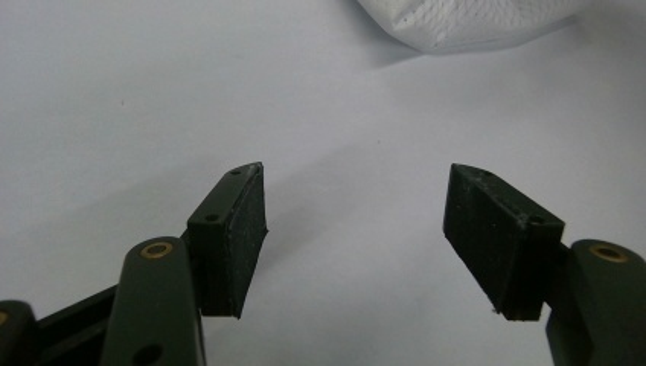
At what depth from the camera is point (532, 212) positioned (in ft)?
0.237

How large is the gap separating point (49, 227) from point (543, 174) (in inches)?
9.29

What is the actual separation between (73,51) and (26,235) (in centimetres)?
8.3

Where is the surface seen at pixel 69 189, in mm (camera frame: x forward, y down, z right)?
(126, 2, -97)

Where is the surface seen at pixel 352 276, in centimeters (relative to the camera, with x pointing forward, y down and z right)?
(14.0, 3.9, 1.2)

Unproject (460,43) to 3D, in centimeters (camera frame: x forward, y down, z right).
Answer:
(20.1, -8.6, 8.4)

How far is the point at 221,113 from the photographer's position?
0.152 m

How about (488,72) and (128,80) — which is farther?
(488,72)

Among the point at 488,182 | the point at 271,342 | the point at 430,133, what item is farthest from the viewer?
the point at 430,133

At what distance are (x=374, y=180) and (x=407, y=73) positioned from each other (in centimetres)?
7.2

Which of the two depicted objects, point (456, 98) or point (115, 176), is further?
point (456, 98)

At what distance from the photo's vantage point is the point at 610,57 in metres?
0.243

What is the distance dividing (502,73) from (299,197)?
0.157 meters

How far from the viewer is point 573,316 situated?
62 mm

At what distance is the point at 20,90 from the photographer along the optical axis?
0.135 metres

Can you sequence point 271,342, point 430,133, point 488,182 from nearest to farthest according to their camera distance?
point 488,182, point 271,342, point 430,133

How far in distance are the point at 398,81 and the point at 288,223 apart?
4.01 inches

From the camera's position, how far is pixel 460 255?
0.306ft

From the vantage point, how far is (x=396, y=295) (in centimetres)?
14.2

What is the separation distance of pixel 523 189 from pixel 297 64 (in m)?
0.139

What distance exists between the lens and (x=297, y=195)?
146 millimetres

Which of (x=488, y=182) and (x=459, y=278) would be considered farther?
(x=459, y=278)

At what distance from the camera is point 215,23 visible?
0.554ft
